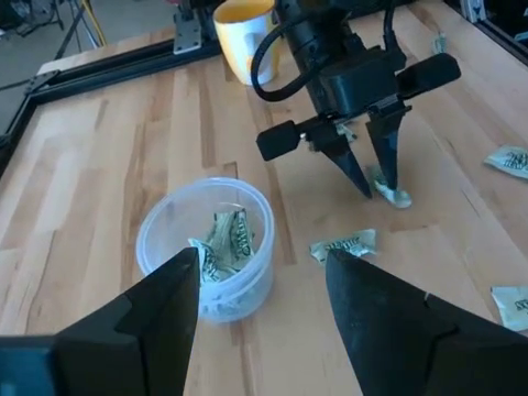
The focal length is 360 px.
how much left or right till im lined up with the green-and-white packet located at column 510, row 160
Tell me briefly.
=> From here, 25.3 cm to the right.
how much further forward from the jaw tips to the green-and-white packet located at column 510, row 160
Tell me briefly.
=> That'd be 23.1 cm.
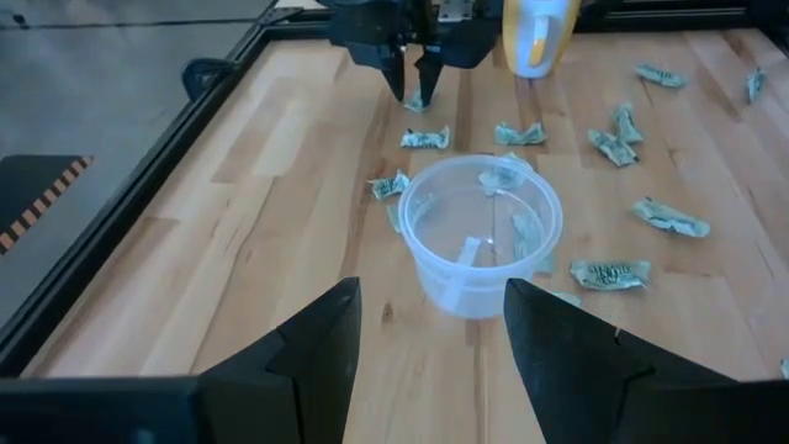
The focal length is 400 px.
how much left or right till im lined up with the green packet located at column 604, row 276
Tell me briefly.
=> From here, 15.0 cm to the right.
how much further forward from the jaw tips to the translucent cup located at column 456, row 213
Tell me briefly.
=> That'd be 25.6 cm.
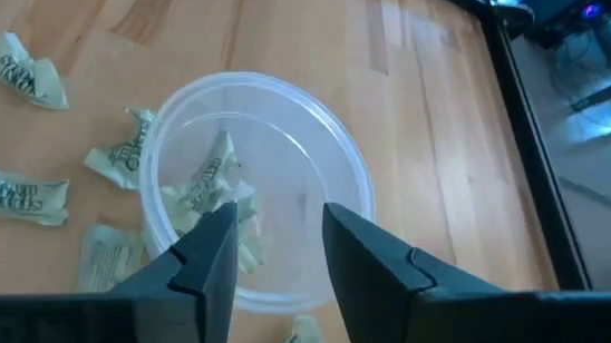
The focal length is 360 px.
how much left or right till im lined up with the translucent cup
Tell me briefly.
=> From here, 1.4 cm to the right.
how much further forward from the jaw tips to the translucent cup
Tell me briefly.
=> That'd be 9.3 cm.
